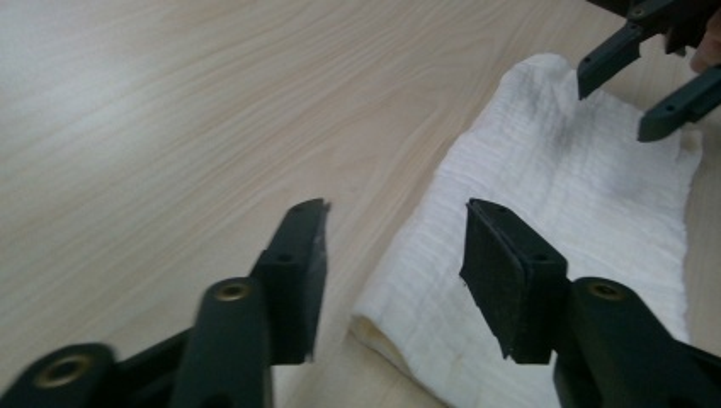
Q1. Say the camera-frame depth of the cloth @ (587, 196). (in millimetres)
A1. 231 mm or so.

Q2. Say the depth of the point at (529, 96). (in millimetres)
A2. 263 mm or so.

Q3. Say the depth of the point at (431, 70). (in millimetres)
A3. 281 mm or so.

